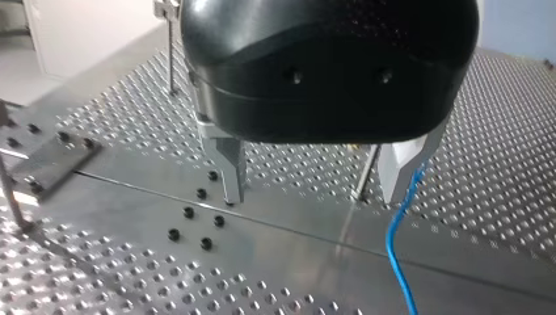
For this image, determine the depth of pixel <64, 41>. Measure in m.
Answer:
About 1.769 meters.
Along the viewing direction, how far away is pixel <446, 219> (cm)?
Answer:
Maybe 42.5 centimeters.
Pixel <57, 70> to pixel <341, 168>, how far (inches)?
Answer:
About 72.8 inches apart.
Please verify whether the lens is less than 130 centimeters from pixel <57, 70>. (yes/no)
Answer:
no
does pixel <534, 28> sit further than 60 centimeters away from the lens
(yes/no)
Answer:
yes
